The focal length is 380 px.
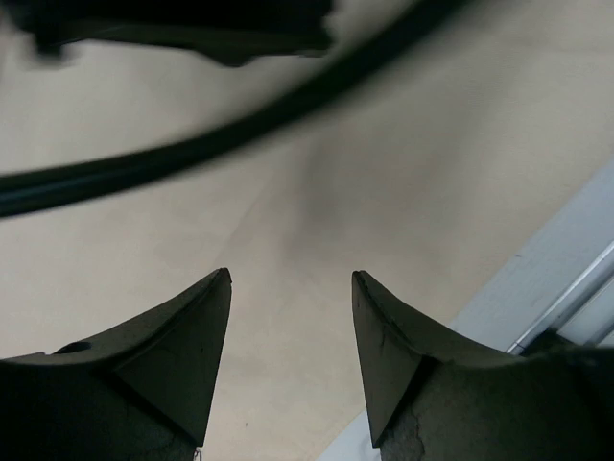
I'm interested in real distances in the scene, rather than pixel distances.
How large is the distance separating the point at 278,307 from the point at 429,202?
0.123 m

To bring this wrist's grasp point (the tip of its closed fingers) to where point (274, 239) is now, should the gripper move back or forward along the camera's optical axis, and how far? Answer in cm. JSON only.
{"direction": "forward", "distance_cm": 9.6}

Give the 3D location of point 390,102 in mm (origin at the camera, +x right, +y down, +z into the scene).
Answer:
(47, -73, 208)

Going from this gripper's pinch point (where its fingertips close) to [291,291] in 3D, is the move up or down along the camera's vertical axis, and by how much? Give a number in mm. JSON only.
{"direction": "down", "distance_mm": 21}

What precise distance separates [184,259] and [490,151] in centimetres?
20.3

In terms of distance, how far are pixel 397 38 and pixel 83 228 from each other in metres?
0.231

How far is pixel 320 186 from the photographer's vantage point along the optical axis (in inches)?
9.04

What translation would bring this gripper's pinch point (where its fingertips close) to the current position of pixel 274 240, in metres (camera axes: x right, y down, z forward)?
(-0.015, -0.013, 0.096)

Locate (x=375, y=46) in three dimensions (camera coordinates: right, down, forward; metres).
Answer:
(0.037, -0.099, 0.198)

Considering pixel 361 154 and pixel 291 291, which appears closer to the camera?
pixel 361 154

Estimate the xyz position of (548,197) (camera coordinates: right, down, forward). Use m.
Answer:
(0.142, -0.022, 0.219)

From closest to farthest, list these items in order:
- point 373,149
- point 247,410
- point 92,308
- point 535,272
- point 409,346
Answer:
point 409,346 < point 373,149 < point 535,272 < point 92,308 < point 247,410

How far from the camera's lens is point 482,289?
0.245m

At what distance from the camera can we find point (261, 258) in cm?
25.2

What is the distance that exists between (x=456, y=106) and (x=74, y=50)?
218 millimetres

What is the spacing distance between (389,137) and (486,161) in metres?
0.058

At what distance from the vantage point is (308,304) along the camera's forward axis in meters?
0.261

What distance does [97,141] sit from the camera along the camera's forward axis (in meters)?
0.233

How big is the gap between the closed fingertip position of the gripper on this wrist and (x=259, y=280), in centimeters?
11.3

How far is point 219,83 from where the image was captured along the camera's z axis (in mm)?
214

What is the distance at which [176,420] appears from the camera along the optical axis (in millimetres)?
89

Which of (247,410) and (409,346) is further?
(247,410)

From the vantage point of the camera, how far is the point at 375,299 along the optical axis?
0.110 meters

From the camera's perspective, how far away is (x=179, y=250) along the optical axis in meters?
0.256

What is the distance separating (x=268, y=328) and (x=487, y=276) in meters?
0.153

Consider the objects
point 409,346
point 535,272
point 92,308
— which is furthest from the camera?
point 92,308

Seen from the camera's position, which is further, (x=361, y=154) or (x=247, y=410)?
(x=247, y=410)
